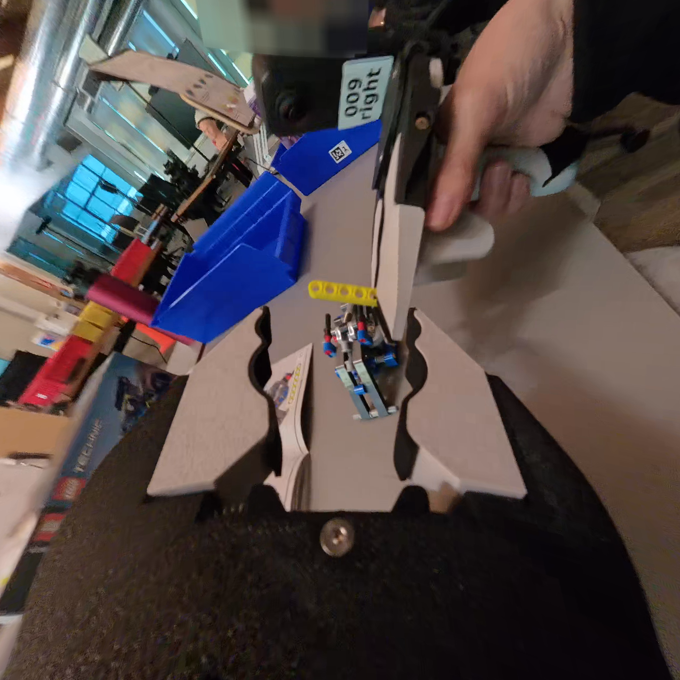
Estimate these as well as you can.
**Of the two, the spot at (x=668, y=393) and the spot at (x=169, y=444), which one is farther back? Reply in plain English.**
It would be the spot at (x=668, y=393).

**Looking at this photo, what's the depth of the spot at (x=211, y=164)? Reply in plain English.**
I'd estimate 124.7 inches.

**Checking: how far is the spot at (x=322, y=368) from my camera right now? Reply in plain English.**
The depth is 12.5 inches.

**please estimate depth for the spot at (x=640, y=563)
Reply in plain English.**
Looks like 4.9 inches.

